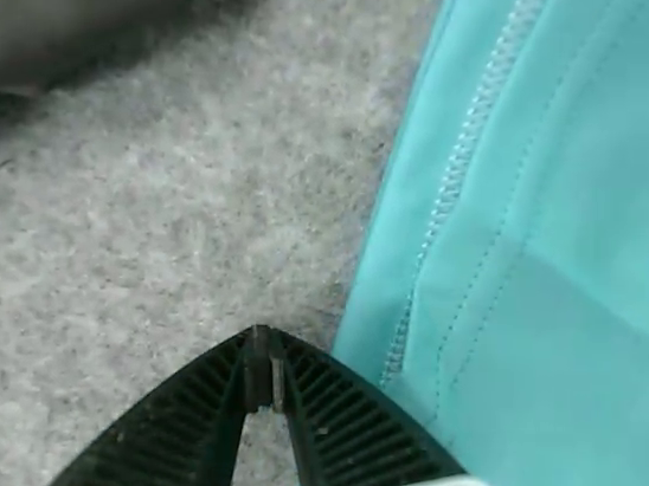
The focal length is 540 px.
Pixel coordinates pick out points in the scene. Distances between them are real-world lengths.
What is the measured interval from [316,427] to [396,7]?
0.273 ft

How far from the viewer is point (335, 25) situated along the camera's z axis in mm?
112

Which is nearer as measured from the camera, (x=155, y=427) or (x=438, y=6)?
(x=155, y=427)

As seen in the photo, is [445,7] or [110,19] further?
[445,7]

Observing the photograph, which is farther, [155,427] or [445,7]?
[445,7]

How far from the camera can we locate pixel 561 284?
12.1cm

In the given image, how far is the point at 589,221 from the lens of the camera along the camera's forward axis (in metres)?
0.118

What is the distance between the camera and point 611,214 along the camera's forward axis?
0.118 metres

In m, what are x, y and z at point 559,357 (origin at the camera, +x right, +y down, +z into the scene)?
(0.052, 0.026, 0.124)

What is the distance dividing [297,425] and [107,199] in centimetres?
6.3

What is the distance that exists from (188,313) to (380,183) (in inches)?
2.04

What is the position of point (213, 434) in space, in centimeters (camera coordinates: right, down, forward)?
(-1.9, 3.2, 9.0)

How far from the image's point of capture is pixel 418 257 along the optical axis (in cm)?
11.8

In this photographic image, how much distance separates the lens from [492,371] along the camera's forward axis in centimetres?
12.3

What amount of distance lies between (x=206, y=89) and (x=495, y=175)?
63 mm

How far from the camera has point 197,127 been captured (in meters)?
0.113

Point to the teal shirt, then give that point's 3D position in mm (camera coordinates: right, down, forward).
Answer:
(545, 212), at (47, -6, 118)

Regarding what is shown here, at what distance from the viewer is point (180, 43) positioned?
0.110 metres
